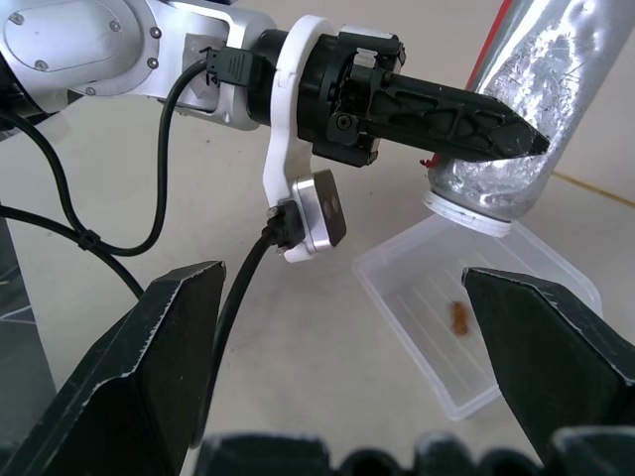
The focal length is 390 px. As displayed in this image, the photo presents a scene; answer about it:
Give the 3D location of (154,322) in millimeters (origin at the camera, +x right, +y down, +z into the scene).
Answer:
(-27, 14, 66)

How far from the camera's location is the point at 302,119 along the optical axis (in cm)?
17.5

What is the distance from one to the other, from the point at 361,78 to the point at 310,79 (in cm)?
2.2

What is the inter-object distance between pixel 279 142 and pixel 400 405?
163 mm

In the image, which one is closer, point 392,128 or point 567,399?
point 567,399

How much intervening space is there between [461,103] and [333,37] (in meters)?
0.06

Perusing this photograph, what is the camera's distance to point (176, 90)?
181 millimetres

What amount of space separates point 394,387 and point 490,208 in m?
0.12

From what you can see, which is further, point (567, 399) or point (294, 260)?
point (294, 260)

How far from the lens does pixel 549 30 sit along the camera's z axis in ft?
0.48

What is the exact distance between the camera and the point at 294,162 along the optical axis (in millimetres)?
180

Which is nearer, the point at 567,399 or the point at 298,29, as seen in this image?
the point at 567,399

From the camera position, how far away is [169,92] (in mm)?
189

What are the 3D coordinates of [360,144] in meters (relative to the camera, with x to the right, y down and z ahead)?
(0.021, -0.043, 0.179)

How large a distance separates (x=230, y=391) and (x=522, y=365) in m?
0.22

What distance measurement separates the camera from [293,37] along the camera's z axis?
15.9 centimetres

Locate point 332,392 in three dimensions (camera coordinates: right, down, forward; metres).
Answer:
(0.012, 0.096, 0.242)

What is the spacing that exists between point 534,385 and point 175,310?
0.07 metres

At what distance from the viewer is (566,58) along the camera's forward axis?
14.7cm

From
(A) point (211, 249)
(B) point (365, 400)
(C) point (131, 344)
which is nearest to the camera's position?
(C) point (131, 344)

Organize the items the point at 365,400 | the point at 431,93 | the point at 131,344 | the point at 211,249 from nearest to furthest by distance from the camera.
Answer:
the point at 131,344 → the point at 431,93 → the point at 365,400 → the point at 211,249

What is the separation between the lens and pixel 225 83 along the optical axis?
179 millimetres

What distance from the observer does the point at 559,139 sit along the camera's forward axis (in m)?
0.15
